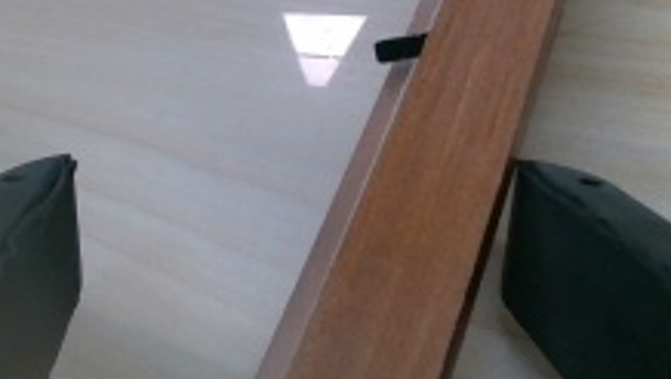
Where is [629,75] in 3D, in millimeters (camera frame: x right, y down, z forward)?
(54, -21, 133)

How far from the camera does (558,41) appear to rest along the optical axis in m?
0.140

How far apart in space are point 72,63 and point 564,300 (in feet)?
0.467

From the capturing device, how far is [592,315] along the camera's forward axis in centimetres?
8.2

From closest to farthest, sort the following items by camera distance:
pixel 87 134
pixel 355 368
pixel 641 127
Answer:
1. pixel 355 368
2. pixel 641 127
3. pixel 87 134

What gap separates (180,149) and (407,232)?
0.271ft

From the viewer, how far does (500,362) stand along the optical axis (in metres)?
0.119

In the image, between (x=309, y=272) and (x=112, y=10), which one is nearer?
(x=309, y=272)

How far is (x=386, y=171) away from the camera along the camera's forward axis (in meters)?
0.093

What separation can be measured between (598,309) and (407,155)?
0.029m

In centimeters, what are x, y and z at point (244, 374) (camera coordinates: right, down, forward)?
(-1.8, 3.5, 12.9)

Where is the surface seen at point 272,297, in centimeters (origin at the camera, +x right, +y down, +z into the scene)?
(-1.3, 2.1, 13.4)

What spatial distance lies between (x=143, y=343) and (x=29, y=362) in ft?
0.197

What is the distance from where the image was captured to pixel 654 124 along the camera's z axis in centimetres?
12.8

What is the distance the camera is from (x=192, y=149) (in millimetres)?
153

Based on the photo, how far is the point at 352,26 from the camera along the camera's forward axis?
6.08 inches

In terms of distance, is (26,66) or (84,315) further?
(26,66)

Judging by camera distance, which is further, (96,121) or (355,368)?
(96,121)

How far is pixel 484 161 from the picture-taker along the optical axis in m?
0.089

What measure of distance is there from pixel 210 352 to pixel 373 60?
71 millimetres

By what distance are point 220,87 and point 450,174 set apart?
8.4 centimetres

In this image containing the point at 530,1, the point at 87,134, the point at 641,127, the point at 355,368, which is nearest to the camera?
the point at 355,368

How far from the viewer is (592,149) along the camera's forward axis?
129 mm
